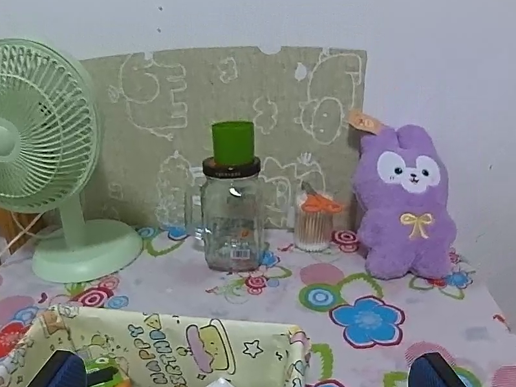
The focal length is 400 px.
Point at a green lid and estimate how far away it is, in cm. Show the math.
Pixel: (233, 137)
Edge pixels: (232, 121), (234, 165)
Size in pixels = sqrt((234 - 232)**2 + (165 - 121)**2) = 44 px
Real size ~ 5.3 cm
Depth = focal length * real size / size in pixels = 400 * 5.3 / 44 = 48.2 cm
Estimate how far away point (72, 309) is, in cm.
27.9
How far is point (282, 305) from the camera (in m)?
0.450
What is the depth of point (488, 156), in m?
0.551
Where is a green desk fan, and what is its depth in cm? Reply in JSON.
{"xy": [21, 119], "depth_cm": 35.9}
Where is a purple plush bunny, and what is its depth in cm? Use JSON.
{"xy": [405, 230], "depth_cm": 47.0}
